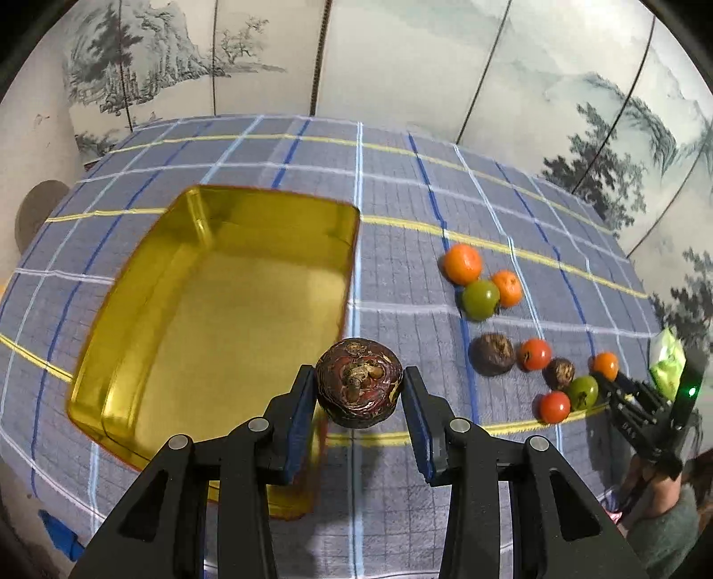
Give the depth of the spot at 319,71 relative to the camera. 59.7 cm
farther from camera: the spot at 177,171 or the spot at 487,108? The spot at 487,108
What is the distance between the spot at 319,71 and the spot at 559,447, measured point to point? 97.5 cm
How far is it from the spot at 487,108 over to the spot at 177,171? 88.0 cm
